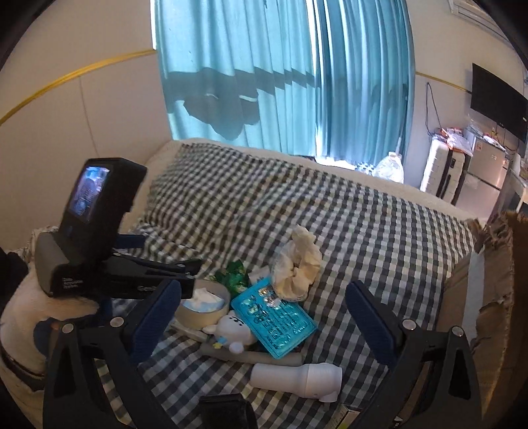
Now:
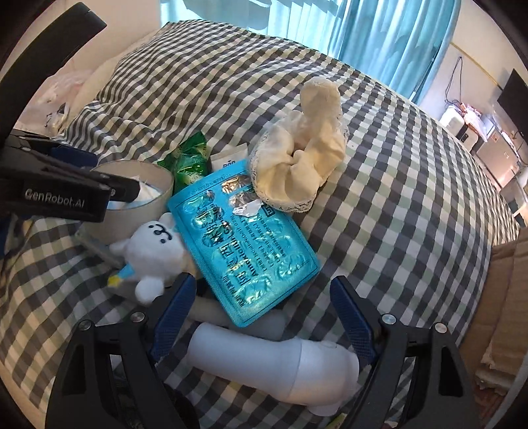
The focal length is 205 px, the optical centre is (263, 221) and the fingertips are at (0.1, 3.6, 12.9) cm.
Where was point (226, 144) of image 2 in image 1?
[255, 265]
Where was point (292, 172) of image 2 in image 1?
[294, 282]
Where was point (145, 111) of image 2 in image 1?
[191, 238]
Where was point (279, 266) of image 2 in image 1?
[293, 328]
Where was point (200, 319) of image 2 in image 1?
[253, 362]
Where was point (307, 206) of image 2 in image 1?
[304, 297]
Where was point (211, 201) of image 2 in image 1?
[254, 301]
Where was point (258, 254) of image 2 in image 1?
[282, 324]
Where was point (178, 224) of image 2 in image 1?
[239, 314]
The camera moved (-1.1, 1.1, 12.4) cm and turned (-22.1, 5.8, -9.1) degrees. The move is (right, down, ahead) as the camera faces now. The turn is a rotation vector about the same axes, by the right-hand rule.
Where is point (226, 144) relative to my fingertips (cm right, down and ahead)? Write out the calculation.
Match in image 1: (255, 265)
Lens distortion: too large to triangulate
Depth by eye ≈ 16.3 cm
Right of the camera ≈ -3.1 cm
Down from the camera ≈ -6.5 cm
From the fingertips = (right, down, depth) − fingertips = (-3.1, -6.5, 16.3) − (0.1, 3.6, 12.9) = (-3.2, -10.1, 3.4) cm
Between the fingers? no
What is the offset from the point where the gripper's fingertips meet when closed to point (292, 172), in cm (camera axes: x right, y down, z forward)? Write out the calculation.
Match in image 1: (294, 282)
Lens distortion: too large to triangulate
Depth by eye ≈ 12.0 cm
Right of the camera = (x − centre x) × depth / focal length = (292 − 263) × 12.0 / 205 = 1.7 cm
Down from the camera = (y − centre y) × depth / focal length = (172 − 221) × 12.0 / 205 = -2.9 cm
From the fingertips = (right, down, depth) − fingertips = (1.7, -2.9, 12.0) − (0.1, 3.6, 12.9) = (1.6, -6.5, -0.9) cm
Between the fingers? no
